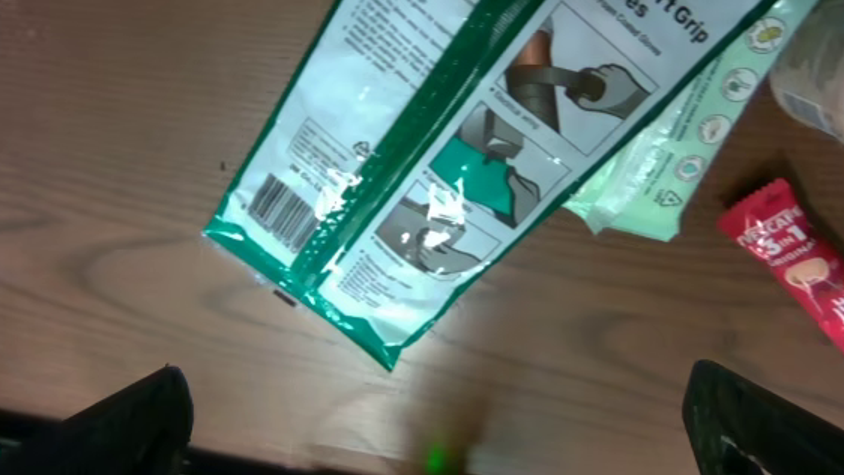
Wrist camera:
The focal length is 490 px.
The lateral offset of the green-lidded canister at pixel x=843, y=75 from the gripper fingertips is 0.13 m to the right.
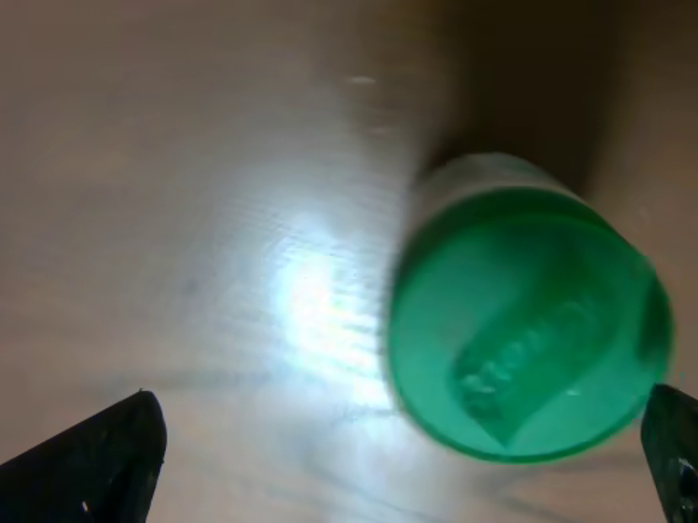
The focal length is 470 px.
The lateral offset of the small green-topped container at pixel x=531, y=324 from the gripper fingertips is 0.03 m to the right.
